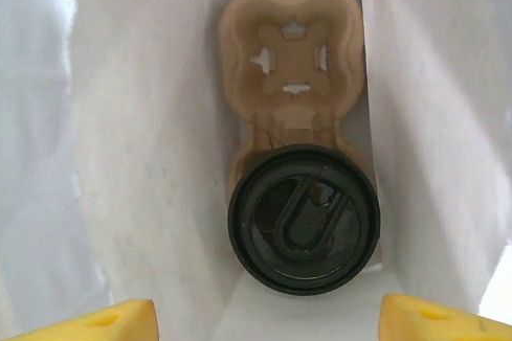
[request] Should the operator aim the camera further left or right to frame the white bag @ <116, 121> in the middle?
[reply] left
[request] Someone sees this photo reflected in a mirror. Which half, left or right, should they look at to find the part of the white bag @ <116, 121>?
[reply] right
